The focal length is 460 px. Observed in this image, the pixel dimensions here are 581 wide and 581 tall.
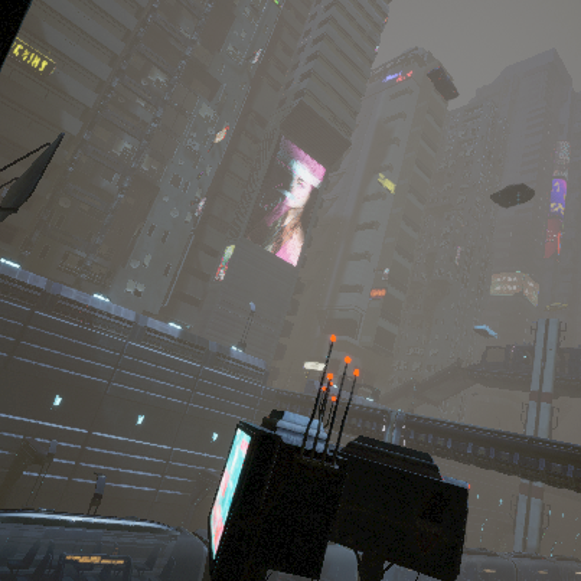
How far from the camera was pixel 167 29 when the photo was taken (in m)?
46.8

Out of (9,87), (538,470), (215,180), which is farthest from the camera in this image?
(215,180)

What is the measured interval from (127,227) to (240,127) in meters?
18.5

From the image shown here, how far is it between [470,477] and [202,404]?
135ft

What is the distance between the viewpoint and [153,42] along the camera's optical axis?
49.5 m

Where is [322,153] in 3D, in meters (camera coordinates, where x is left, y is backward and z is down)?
(-4.33, -59.15, -17.89)

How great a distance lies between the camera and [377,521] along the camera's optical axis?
7333 mm

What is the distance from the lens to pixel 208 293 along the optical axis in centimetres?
5192

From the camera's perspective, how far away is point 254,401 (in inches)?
1535

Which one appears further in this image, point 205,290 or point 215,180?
point 215,180

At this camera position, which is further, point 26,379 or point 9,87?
point 9,87

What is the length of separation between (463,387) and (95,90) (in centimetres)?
5301

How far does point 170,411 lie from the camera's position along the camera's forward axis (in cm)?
3478

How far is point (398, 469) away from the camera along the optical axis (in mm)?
7447

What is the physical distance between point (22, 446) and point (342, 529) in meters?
27.1

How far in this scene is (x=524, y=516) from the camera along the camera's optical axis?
4300cm

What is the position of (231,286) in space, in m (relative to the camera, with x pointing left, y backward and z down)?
(6.18, -50.95, -0.56)

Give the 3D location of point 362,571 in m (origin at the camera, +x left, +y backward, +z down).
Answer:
(-1.18, -7.45, 4.45)

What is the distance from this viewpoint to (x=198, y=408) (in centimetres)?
3588

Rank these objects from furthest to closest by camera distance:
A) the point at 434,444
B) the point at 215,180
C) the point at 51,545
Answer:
the point at 215,180
the point at 434,444
the point at 51,545

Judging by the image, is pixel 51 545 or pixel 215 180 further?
pixel 215 180

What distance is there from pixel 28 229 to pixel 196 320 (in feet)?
59.0

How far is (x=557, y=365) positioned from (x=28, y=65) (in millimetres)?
59785
